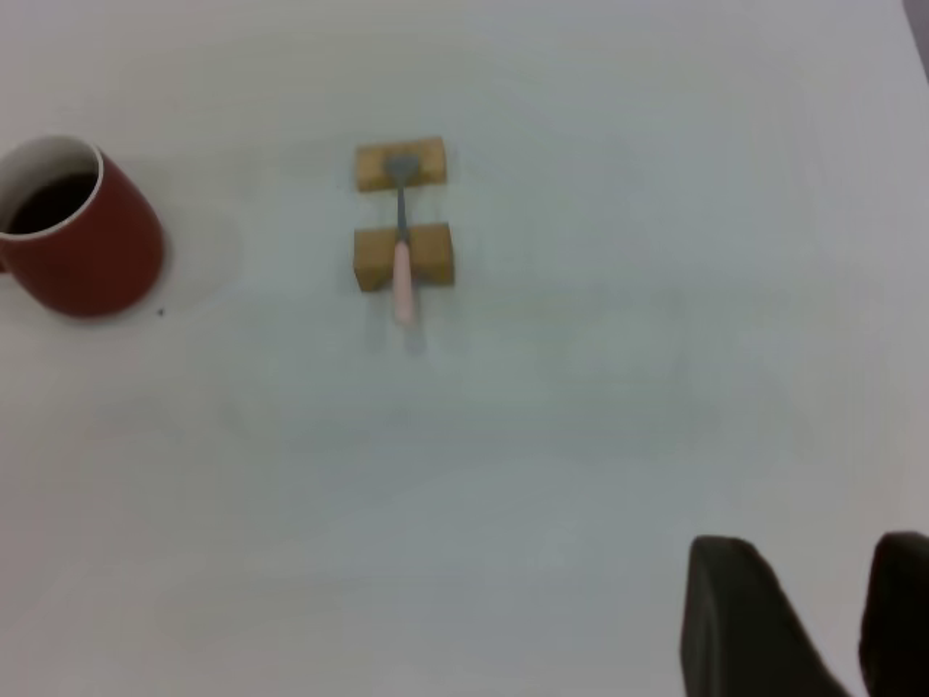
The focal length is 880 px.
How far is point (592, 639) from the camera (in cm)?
46.6
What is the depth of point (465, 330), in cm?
56.4
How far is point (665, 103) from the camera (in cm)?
64.5
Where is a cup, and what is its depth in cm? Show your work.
Location: (77, 233)
Endpoints: (83, 141), (83, 317)
Size in the image = 317 - 141 = 176 px
True size ~ 11.1 cm
Depth = focal length * true size / size in the image = 880 * 11.1 / 176 = 55.5 cm
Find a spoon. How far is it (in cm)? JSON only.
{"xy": [402, 256], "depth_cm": 55.0}
